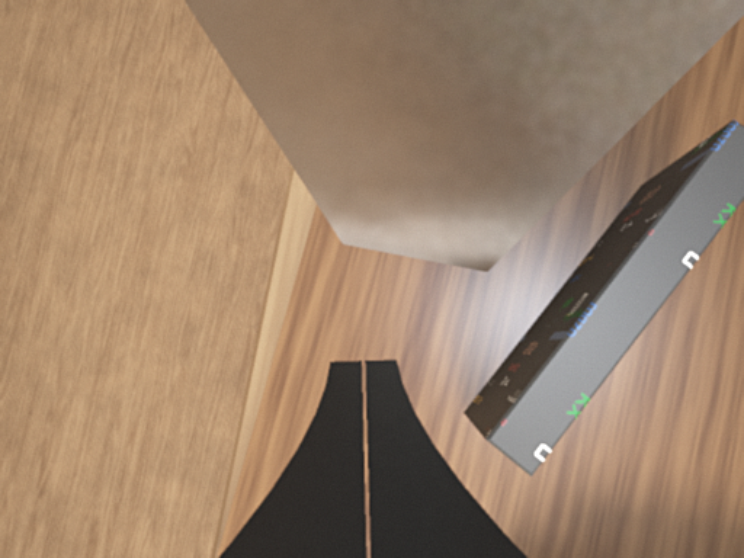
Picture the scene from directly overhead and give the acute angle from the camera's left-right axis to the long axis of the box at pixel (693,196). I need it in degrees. 51 degrees.
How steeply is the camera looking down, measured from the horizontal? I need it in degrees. 82 degrees.
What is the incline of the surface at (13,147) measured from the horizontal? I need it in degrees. 0 degrees.
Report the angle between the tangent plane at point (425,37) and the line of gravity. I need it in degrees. 0 degrees.
